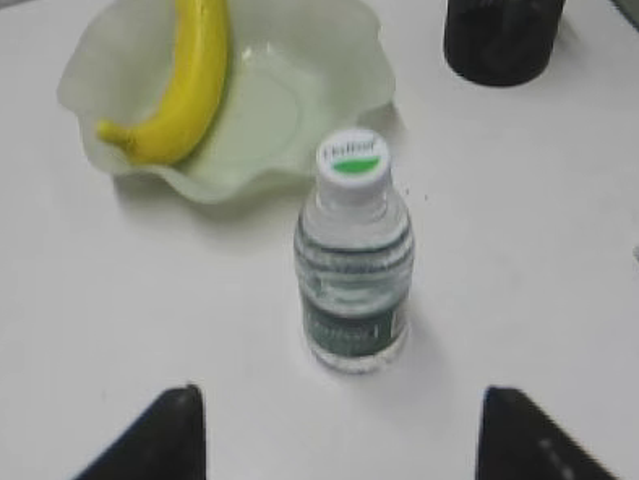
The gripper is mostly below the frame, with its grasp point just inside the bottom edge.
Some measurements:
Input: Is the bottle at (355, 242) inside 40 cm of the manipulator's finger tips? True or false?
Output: true
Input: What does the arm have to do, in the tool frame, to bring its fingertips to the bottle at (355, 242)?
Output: 1.1 cm right, 5.4 cm down, 22.3 cm forward
